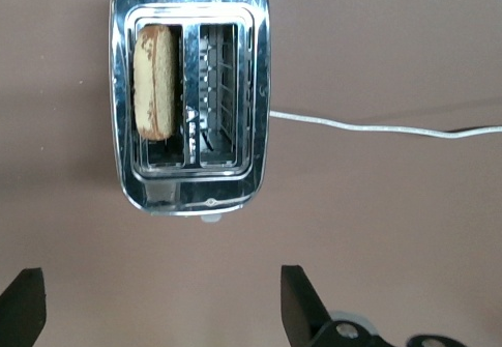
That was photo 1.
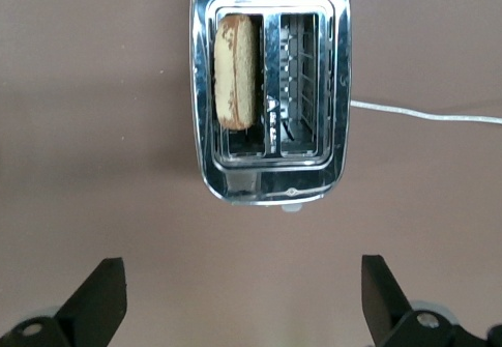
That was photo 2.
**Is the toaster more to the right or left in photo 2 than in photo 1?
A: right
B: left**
A

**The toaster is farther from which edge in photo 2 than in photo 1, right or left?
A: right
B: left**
B

